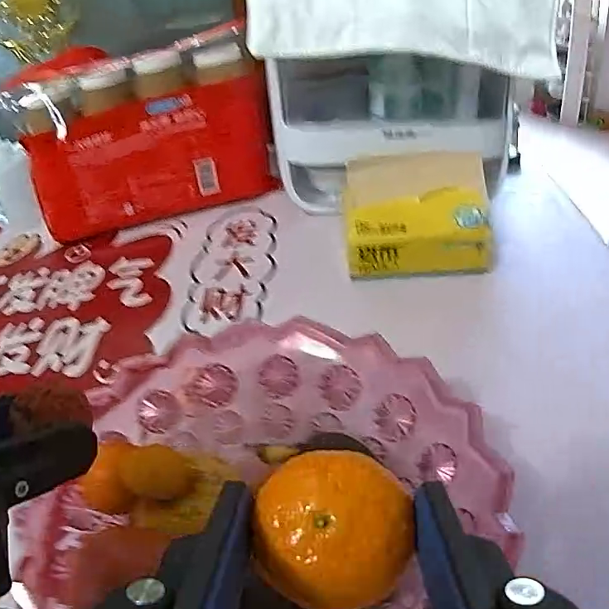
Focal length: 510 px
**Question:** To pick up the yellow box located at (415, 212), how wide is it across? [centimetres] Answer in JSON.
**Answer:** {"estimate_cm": 13.2}

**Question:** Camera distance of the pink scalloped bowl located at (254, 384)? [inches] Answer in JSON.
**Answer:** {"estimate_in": 13.2}

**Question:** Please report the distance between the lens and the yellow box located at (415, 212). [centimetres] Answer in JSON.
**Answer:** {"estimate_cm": 43.7}

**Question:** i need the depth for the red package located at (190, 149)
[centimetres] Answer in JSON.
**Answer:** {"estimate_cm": 51.5}

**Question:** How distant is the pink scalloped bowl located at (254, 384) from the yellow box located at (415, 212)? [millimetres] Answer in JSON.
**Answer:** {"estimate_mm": 221}

